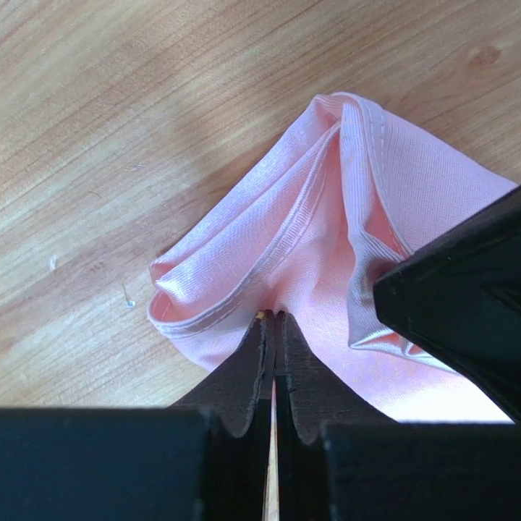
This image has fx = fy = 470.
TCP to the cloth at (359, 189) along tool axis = 1.6 cm
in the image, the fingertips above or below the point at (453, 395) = above
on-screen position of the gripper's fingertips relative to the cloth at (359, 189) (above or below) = below
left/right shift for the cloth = right: 2.3 cm
